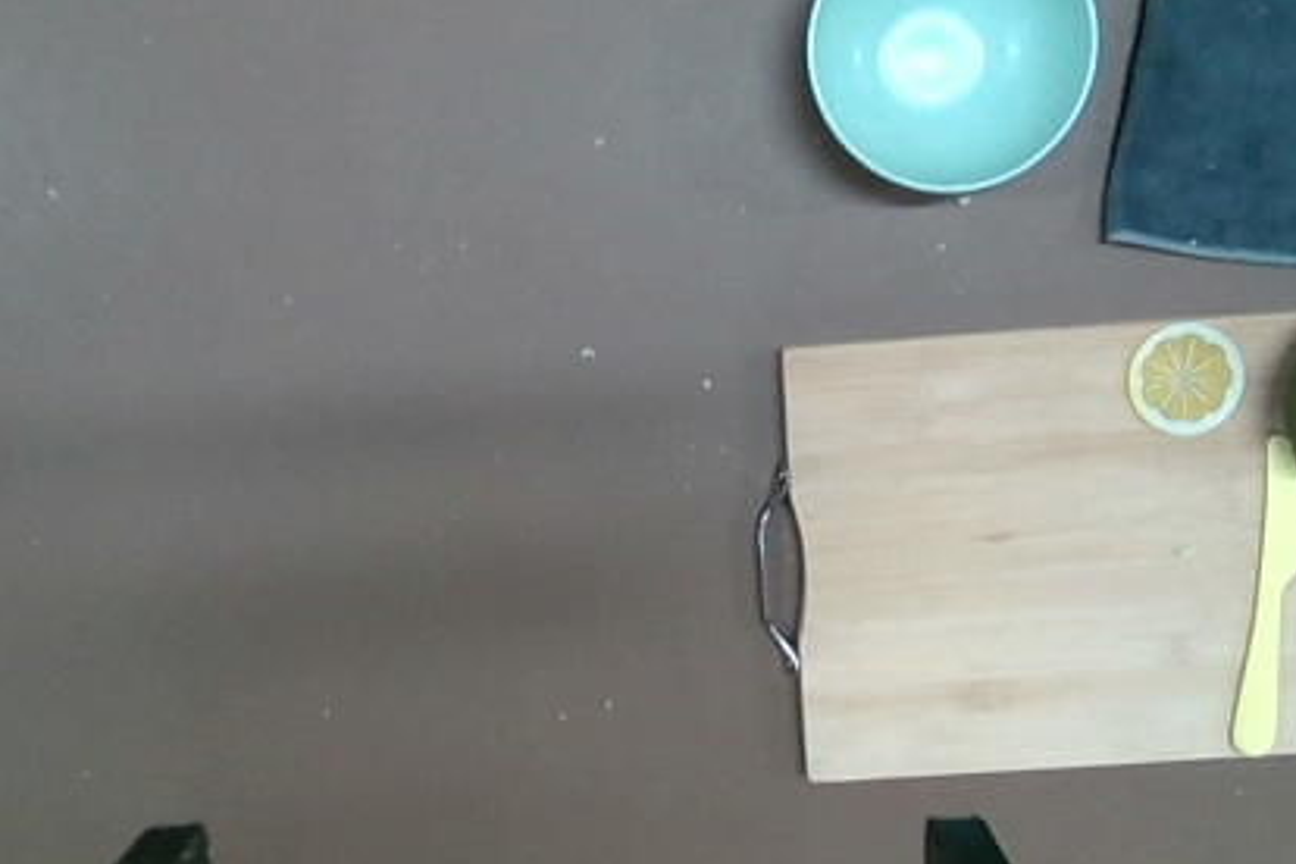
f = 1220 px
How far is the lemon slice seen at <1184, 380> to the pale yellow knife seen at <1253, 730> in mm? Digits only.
193
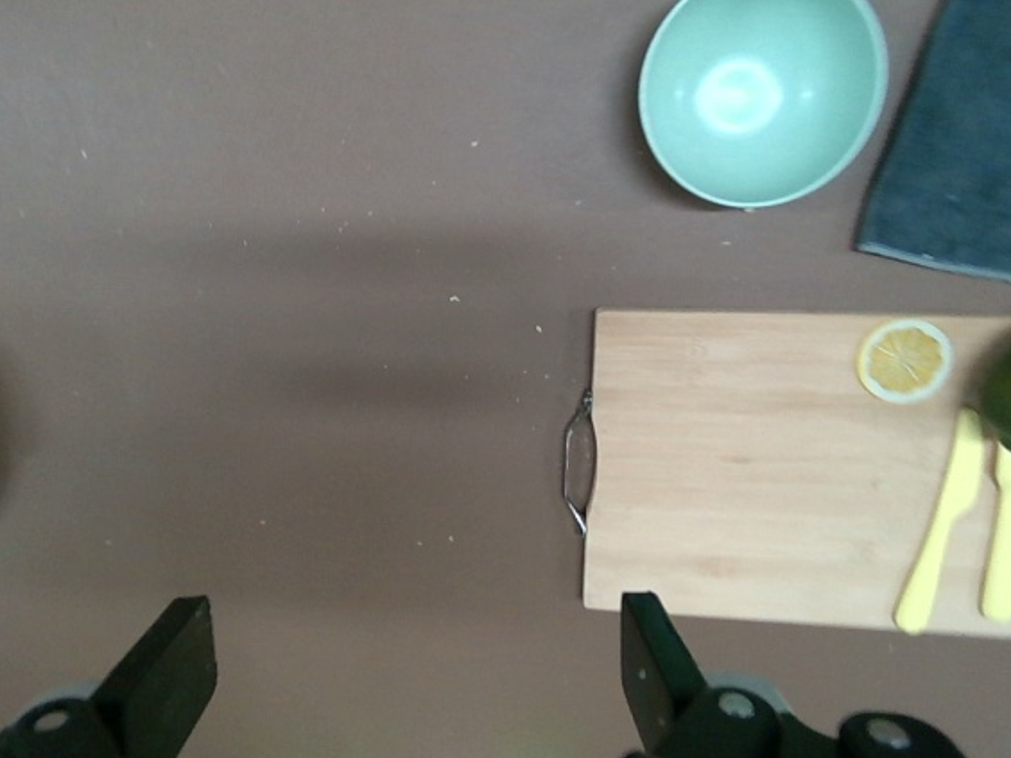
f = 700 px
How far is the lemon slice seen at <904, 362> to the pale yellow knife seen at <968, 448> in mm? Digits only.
79
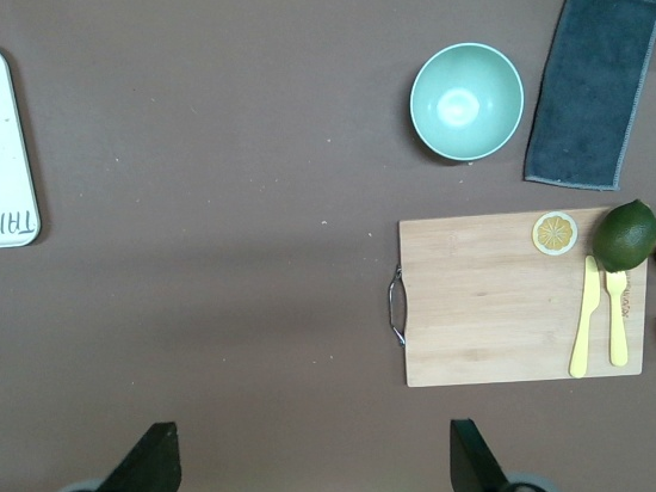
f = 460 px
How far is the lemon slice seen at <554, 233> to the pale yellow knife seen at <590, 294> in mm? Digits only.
101
